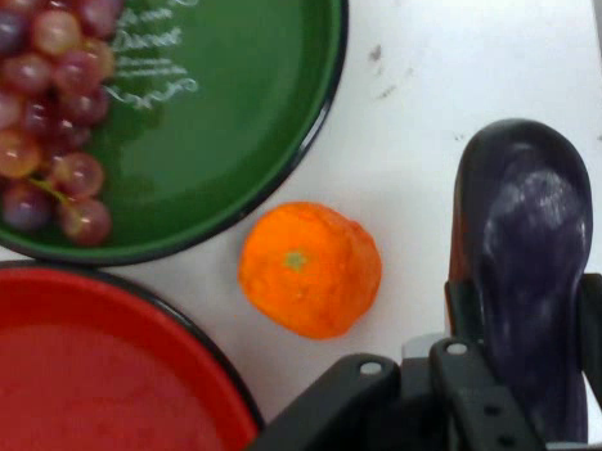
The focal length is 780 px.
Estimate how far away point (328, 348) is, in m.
0.363
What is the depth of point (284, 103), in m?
0.371
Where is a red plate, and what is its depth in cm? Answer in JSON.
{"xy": [104, 398], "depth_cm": 36.5}
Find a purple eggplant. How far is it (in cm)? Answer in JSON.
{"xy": [524, 220], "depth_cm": 19.3}
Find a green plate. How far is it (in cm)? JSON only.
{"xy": [248, 117], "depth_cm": 37.5}
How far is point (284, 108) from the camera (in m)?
0.371
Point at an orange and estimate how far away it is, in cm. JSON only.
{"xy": [310, 269], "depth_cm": 31.7}
